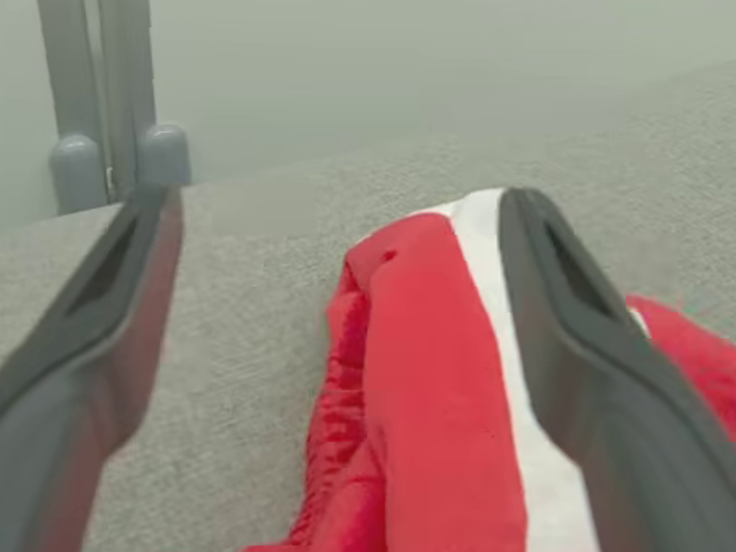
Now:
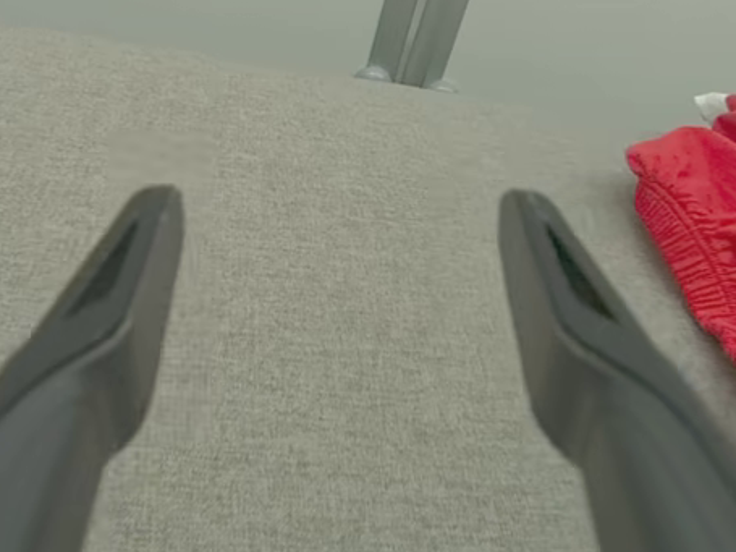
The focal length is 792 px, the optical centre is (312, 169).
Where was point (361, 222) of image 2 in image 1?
out of view
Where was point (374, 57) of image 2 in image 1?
[64, 122]
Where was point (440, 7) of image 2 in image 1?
[119, 42]
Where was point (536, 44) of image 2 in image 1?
[246, 45]
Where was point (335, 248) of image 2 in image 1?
out of view
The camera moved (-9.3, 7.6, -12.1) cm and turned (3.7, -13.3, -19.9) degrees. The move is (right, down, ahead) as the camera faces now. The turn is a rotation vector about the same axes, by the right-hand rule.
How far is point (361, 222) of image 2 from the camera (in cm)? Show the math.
In image 1: out of view, so can't triangulate
Estimated depth ≈ 31.8 cm
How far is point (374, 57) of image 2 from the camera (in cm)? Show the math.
In image 1: (64, 122)
Lens distortion: small
Corrected for the turn = (64, 122) rotated by (-3.7, 13.3, 19.9) degrees = (273, 126)
Parallax in x = 273 − 374 = -101 px
Pixels from centre = 273 − 312 = -39 px
Depth = (focal length × move right − pixels from centre × move ahead) ÷ parallax = (792 × (-9.3) − (-39) × (-12.1)) ÷ (-101) = (-7365.6 − 471.9) ÷ (-101) = -7837.5 ÷ (-101) = 77.6 cm
